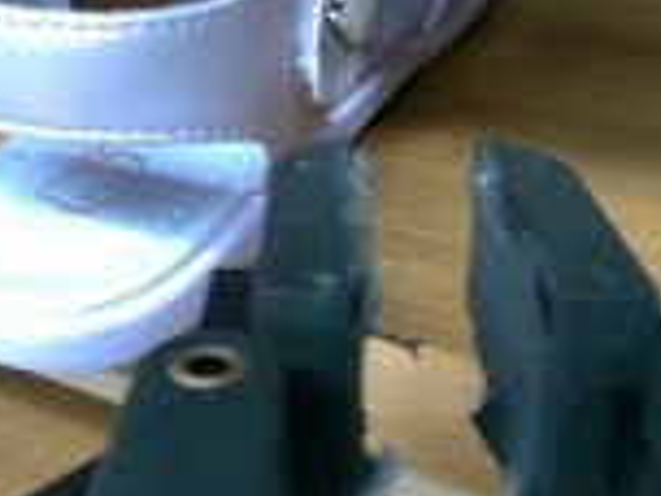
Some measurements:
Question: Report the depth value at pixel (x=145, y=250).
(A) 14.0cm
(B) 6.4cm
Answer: (A)

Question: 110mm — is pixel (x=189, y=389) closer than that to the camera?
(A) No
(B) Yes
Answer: (B)

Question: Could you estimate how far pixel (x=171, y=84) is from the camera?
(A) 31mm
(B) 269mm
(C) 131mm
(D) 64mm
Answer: (C)

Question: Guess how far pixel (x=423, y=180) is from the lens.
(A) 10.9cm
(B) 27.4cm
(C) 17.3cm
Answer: (C)

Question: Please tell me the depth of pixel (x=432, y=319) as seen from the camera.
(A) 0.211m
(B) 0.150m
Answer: (B)

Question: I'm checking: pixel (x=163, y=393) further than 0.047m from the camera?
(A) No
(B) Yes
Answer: (B)

